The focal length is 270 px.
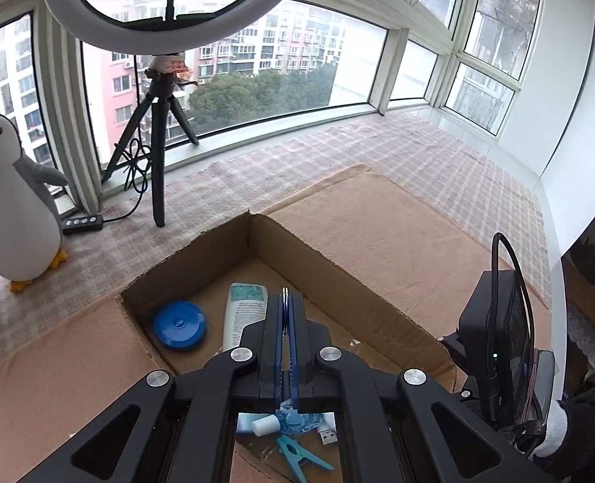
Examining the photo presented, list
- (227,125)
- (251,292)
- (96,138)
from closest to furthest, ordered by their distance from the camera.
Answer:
(251,292)
(96,138)
(227,125)

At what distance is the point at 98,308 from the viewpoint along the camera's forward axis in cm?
22.1

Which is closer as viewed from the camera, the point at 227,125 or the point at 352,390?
the point at 352,390

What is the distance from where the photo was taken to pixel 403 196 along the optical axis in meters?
0.468

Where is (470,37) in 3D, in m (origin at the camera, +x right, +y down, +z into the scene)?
(1.002, -1.130, 0.951)

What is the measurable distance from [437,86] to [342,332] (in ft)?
5.072

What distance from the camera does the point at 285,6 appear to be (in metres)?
0.377

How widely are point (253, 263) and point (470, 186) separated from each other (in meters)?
0.607

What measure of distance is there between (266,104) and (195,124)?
177 mm

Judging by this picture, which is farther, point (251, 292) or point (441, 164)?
point (441, 164)

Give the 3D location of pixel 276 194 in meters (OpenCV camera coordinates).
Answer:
(-0.032, -0.072, 0.407)

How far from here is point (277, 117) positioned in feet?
1.897

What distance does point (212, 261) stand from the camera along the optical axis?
0.259 meters

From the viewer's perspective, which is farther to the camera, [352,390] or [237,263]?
[237,263]

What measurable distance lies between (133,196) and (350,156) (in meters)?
0.422

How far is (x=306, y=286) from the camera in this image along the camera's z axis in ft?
0.902

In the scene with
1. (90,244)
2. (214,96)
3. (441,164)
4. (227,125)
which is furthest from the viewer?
(441,164)

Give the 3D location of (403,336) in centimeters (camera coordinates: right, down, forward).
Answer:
(9.8, 8.7, 22.4)

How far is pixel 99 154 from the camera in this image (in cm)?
31.4

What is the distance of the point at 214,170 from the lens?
0.423 meters

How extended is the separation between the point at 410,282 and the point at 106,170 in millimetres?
459

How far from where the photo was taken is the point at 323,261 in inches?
9.80

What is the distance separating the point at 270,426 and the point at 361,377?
0.425ft
